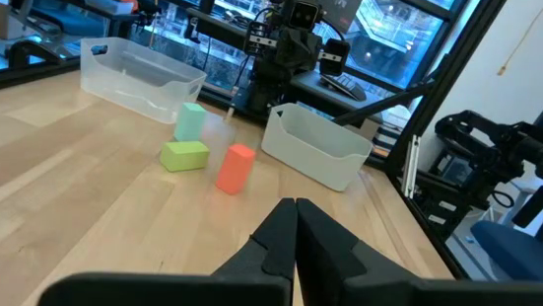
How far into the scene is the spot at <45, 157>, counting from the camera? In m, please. about 0.35 m
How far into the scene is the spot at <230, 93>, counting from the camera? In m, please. about 0.82 m
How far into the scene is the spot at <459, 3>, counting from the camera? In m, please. about 3.17 m
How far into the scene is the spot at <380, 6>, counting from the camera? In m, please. about 3.29 m
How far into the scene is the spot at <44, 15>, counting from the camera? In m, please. about 2.53 m
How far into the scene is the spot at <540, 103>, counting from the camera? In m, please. about 2.80 m
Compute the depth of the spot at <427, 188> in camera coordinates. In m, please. about 0.81 m
